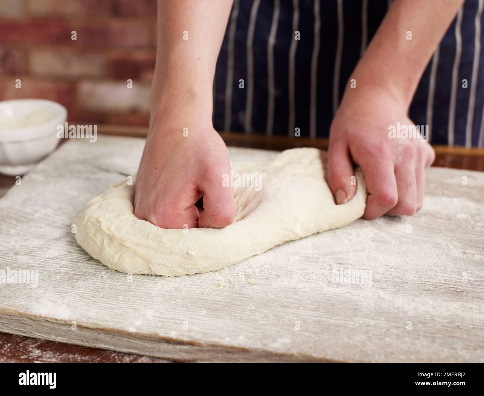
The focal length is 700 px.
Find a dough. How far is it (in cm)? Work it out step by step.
Position in the image: (235, 242)
Opposite edges: (80, 245), (363, 189)
Span in the image = √((363 − 80)² + (245 − 189)²) = 288 px
True span ≈ 27.0 cm
Depth = focal length × true span / span in the image = 700 × 27.0 / 288 = 65.6 cm
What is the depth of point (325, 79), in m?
0.898
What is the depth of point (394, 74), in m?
0.756
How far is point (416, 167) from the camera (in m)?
0.717
